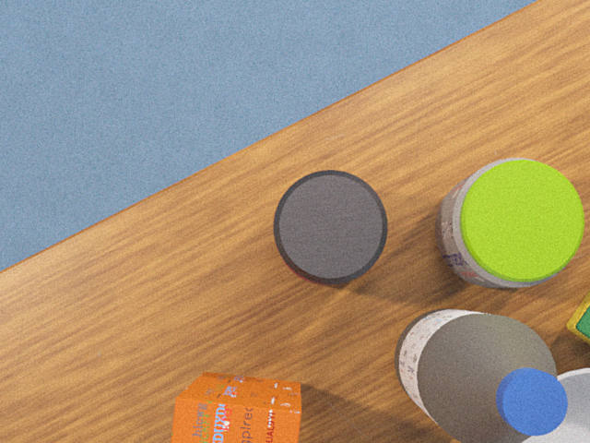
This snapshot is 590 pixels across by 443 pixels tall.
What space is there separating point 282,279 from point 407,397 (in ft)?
0.415

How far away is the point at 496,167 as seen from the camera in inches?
27.36

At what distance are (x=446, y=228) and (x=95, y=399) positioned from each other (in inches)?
11.26

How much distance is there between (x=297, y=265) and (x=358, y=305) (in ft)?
0.400

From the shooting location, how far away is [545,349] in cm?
61.2

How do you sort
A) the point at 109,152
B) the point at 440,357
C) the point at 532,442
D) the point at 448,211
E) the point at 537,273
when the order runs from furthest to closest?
the point at 109,152 > the point at 532,442 > the point at 448,211 > the point at 537,273 > the point at 440,357

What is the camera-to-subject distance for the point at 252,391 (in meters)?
0.692

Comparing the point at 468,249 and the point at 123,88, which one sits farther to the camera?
the point at 123,88

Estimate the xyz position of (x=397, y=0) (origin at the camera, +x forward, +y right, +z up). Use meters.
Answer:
(1.677, 0.158, 0.340)

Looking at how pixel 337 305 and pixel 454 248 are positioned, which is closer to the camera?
pixel 454 248

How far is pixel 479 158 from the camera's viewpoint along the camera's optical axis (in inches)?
31.97

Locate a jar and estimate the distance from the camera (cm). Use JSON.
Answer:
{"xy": [510, 224], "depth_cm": 69.2}

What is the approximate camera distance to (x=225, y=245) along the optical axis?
31.82 inches

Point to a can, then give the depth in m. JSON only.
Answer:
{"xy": [330, 227], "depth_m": 0.699}

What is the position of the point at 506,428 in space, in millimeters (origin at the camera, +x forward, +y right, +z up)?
(578, 112, -110)

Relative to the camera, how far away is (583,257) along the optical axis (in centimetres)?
80.8

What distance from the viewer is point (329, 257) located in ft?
2.289

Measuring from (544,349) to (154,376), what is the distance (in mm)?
313

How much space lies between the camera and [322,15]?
1676mm
